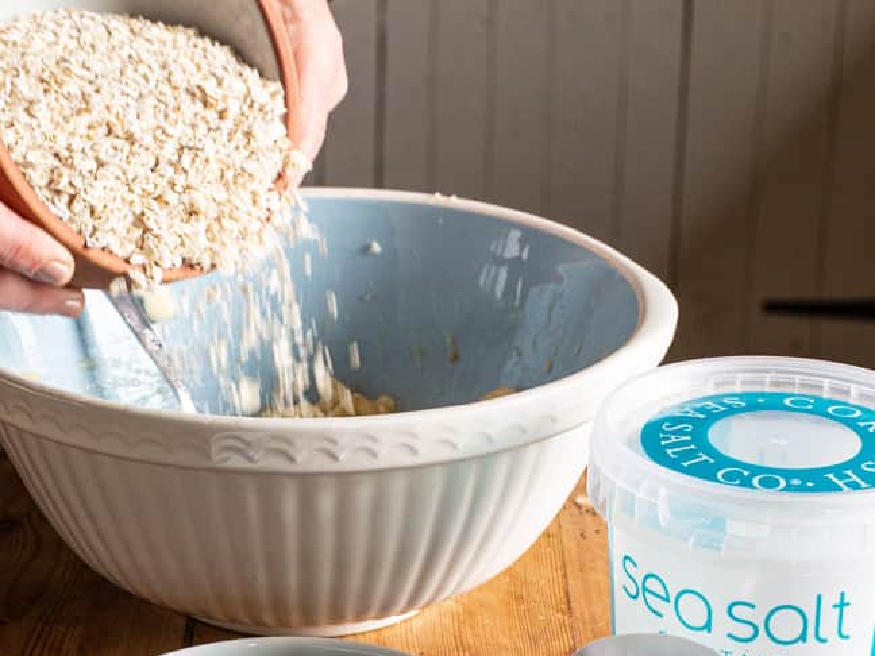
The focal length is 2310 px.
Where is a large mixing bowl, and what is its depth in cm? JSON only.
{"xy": [327, 475], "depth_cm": 77.2}
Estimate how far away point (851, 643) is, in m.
0.699
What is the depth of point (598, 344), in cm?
90.3
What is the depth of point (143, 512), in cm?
79.6
